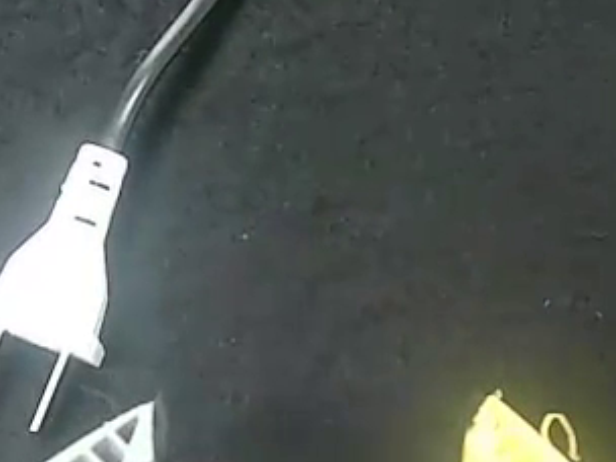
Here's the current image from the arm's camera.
Tell me the distance from the viewpoint to the spot at 402,260. Reply in plain English.
Answer:
The spot at 402,260 sits about 18.8 cm away.
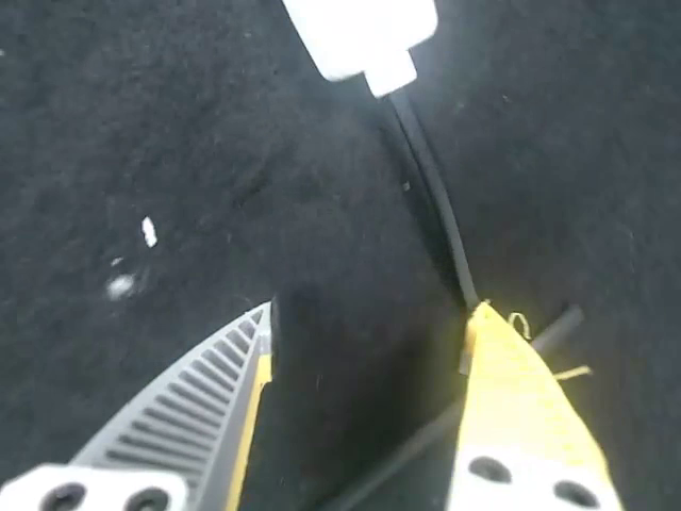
Tell me the distance from the viewpoint to the spot at 564,472. Reply in plain English.
Answer:
The spot at 564,472 sits about 7.4 cm away.
